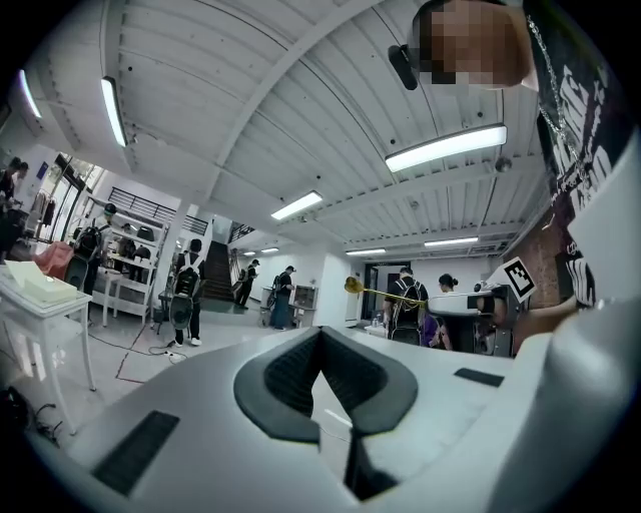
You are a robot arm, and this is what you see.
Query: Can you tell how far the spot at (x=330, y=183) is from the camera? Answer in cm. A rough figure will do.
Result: 234 centimetres.
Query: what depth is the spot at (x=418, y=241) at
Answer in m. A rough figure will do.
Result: 3.43 metres.
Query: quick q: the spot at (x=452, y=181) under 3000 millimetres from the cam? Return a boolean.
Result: True
